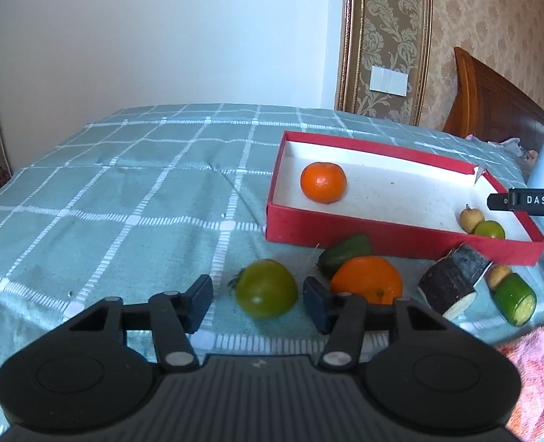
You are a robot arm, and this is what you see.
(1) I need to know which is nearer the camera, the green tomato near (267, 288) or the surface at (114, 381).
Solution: The surface at (114, 381).
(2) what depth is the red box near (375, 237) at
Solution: 19.1 centimetres.
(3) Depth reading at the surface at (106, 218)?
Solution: 21.5 centimetres.
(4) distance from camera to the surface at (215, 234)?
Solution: 21.1 centimetres.
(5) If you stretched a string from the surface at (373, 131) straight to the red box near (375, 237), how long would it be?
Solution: 39.6 centimetres.
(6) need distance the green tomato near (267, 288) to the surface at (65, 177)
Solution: 31.0 centimetres.
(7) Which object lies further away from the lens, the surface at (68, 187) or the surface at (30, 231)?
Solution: The surface at (68, 187).
